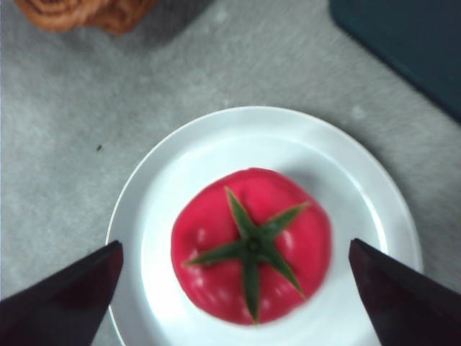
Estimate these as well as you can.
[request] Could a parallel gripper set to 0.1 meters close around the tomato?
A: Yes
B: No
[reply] A
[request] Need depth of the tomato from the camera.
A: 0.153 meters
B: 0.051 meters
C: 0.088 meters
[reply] A
